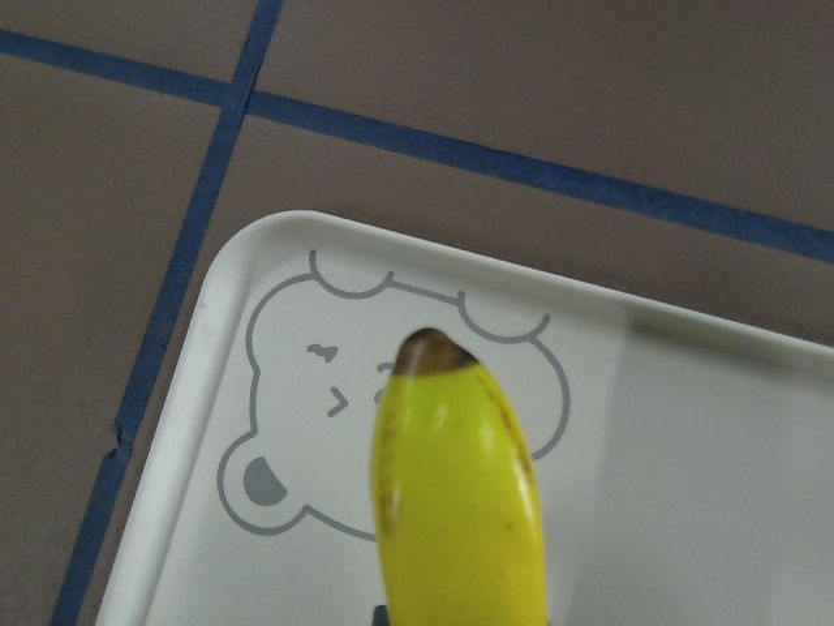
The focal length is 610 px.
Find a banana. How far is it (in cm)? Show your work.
Position in the image: (452, 481)
Opposite edges: (372, 488), (532, 472)
Apparent span = √((532 - 372)² + (488 - 472)²) = 161 px
Physical span ≈ 3.1 cm
Depth = focal length · physical span / apparent span = 610 · 3.1 / 161 = 11.7 cm
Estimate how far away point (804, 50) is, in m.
0.197
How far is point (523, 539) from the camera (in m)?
0.115
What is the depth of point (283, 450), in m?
0.208
